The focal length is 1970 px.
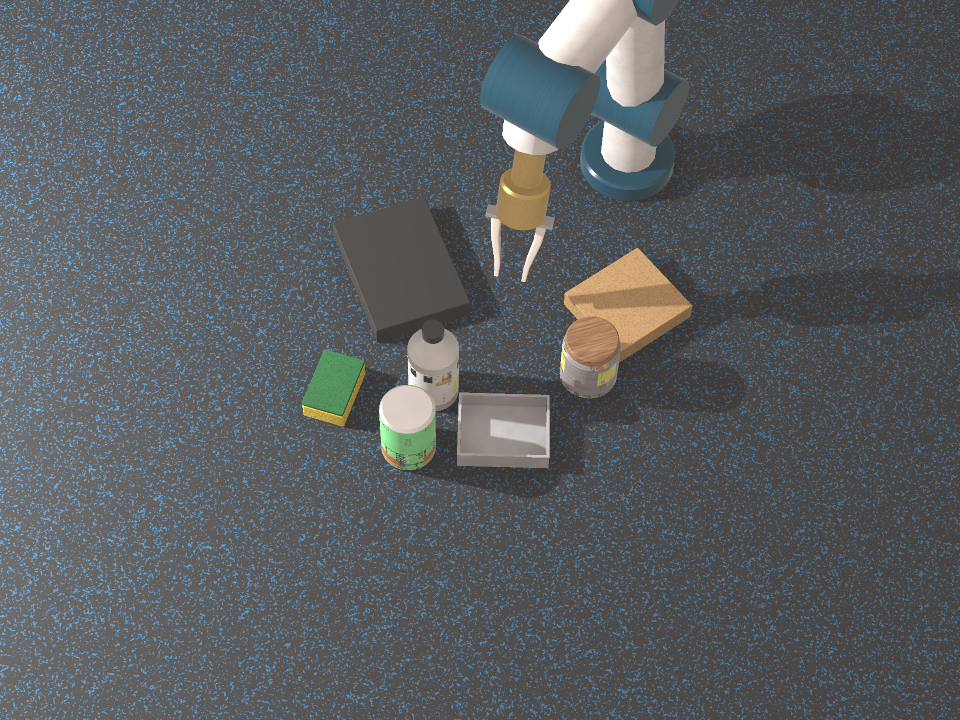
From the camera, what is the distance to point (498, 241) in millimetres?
2672

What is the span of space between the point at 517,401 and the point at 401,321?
0.201m

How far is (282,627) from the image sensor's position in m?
2.545

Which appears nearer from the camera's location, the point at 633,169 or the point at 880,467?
the point at 880,467

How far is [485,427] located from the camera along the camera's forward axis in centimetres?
269.9

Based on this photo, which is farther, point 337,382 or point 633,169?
point 633,169

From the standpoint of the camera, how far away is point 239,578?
101.58 inches

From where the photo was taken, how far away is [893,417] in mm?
2720

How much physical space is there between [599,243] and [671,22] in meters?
0.438

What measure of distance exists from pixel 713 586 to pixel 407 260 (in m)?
0.639

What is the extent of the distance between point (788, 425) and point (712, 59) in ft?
2.133

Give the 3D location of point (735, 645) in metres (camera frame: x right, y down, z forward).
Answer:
(0.329, 0.368, 2.541)

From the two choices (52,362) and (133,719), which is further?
(52,362)

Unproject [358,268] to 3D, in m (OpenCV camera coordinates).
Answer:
(-0.172, -0.130, 2.797)

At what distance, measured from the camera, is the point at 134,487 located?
2647 mm

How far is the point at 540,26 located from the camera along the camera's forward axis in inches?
121.03

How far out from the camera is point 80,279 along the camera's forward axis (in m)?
2.818
